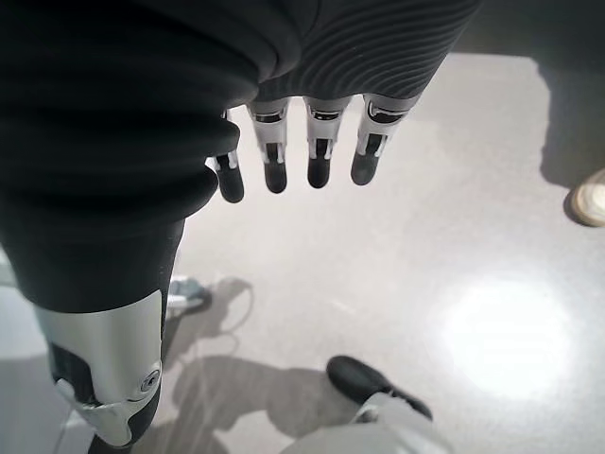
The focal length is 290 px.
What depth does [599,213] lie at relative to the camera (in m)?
0.539

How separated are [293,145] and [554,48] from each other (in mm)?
676

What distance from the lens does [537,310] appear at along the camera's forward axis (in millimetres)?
558

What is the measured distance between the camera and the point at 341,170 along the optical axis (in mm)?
747

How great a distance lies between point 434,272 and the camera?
0.624 meters

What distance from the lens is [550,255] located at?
57.8 centimetres

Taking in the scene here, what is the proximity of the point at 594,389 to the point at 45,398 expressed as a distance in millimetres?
912

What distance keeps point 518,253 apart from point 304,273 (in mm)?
449

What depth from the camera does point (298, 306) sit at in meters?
0.678

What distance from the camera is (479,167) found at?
662 mm

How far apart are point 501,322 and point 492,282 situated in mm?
77

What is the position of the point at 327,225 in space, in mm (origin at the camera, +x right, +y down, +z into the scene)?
(72, -7, 714)

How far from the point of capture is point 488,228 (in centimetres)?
62.2

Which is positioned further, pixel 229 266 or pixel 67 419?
pixel 229 266

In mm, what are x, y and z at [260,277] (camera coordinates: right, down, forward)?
(-94, 122, 720)

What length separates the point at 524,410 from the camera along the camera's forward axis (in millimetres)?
521

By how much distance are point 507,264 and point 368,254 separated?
0.906ft

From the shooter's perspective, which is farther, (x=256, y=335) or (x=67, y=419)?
(x=256, y=335)

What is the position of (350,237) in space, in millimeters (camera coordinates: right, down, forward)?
(124, 22, 691)

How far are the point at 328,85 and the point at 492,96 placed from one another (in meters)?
0.817
